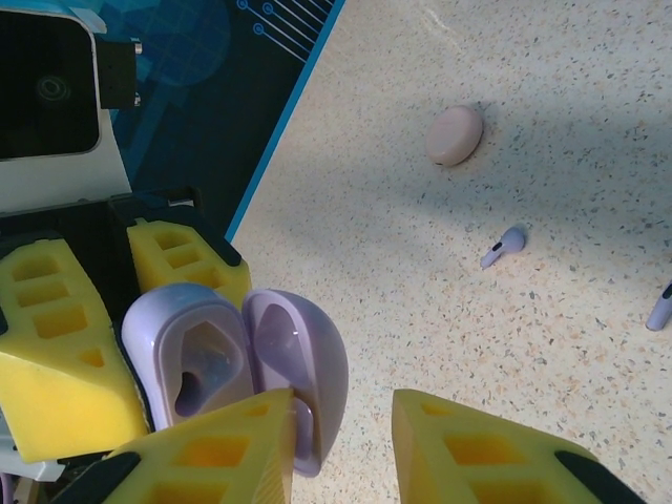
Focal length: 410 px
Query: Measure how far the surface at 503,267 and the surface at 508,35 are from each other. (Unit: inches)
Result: 8 in.
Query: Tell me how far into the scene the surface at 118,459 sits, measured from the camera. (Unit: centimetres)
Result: 6 cm.
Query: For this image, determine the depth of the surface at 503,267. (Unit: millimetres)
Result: 262 mm.
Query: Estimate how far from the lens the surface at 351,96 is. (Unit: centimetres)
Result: 52 cm.
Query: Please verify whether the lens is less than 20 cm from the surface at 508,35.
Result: No.
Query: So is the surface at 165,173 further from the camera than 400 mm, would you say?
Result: Yes.
